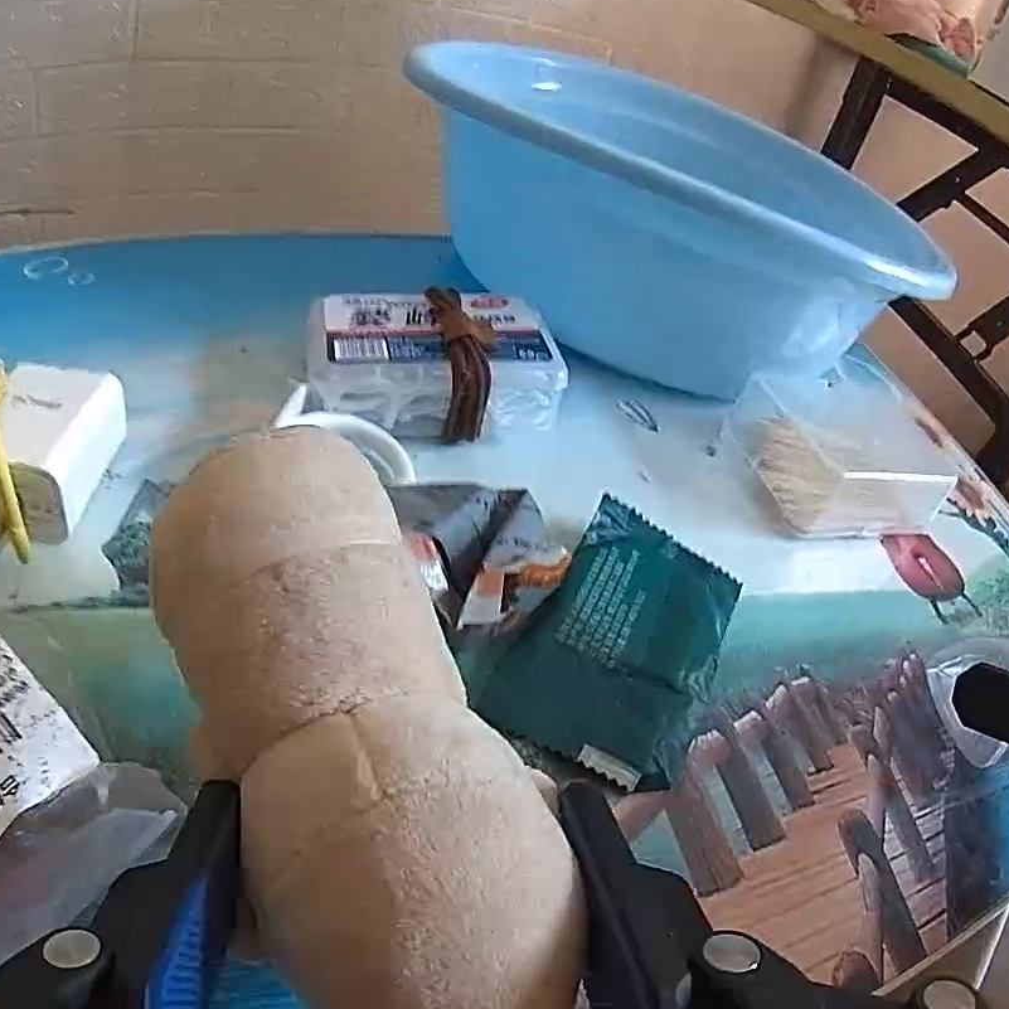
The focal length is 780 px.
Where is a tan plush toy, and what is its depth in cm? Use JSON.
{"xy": [407, 859], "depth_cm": 8.6}
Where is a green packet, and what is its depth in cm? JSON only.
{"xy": [611, 677], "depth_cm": 18.3}
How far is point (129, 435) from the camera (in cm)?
22.6
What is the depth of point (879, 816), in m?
0.178
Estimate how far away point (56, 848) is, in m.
0.132
